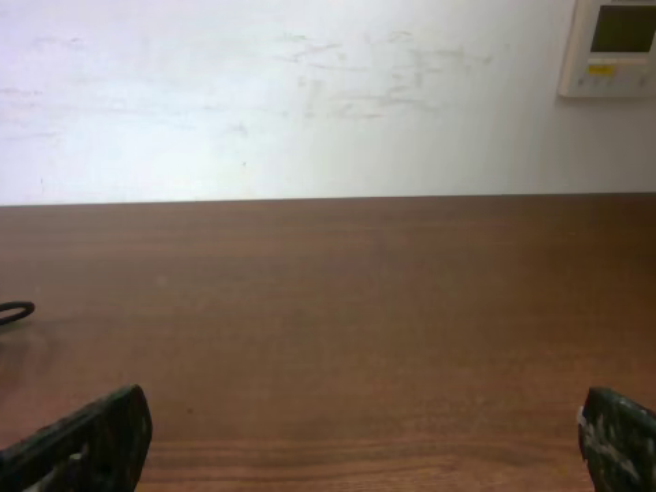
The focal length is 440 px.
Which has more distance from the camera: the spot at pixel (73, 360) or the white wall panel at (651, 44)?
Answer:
the white wall panel at (651, 44)
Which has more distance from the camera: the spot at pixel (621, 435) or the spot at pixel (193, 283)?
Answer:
the spot at pixel (193, 283)
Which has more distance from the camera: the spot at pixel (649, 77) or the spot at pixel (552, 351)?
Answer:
the spot at pixel (649, 77)
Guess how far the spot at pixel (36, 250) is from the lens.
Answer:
517 mm
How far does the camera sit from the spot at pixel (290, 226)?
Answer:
553 mm
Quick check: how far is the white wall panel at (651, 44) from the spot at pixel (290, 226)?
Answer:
513 mm
